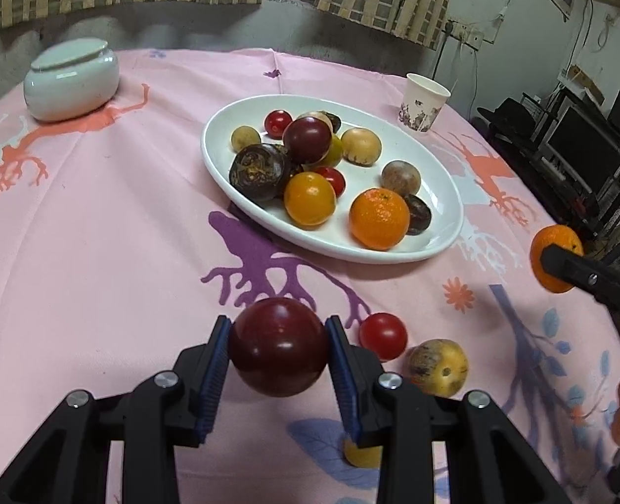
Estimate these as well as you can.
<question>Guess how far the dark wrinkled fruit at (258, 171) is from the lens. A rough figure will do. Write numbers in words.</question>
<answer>twenty centimetres</answer>
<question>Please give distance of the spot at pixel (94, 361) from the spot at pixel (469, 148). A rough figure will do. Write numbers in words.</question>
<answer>fifty-six centimetres</answer>
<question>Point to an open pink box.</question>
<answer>open pink box not visible</answer>
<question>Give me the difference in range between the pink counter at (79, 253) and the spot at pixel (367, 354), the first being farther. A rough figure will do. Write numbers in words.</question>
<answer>seven centimetres</answer>
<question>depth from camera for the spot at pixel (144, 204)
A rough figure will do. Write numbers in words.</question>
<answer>twenty centimetres</answer>
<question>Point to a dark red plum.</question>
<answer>(278, 345)</answer>
